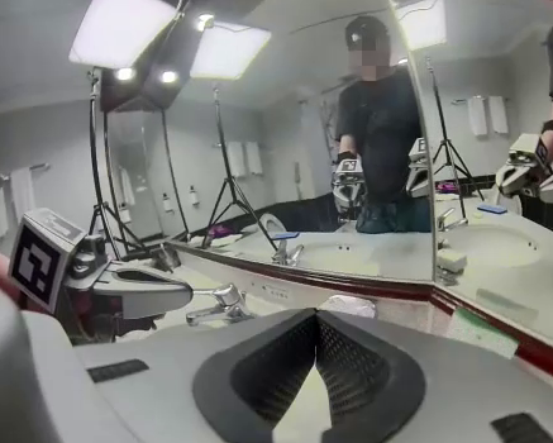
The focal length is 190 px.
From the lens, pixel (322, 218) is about two hundred seventeen centimetres away.
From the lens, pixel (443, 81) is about one hundred six centimetres away.
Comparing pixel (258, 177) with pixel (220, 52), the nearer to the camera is pixel (220, 52).
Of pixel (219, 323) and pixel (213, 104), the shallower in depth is pixel (219, 323).
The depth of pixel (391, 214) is seventy-six centimetres.
